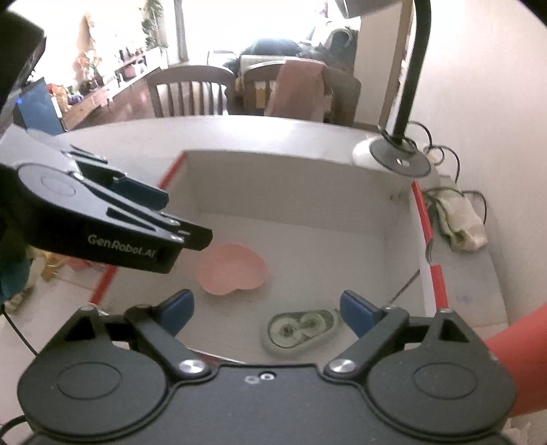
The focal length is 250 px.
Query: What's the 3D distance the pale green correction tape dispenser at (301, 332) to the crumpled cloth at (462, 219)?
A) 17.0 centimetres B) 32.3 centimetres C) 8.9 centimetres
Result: B
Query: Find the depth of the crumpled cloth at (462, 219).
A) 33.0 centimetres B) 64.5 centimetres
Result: A
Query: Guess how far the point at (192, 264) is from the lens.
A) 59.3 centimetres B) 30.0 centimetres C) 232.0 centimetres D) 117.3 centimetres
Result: B
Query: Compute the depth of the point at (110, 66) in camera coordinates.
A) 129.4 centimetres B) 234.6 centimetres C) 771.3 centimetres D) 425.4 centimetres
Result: B
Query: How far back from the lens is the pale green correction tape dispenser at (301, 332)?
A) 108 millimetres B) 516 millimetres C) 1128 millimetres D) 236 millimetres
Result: D
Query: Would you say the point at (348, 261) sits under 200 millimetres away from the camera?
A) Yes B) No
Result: B
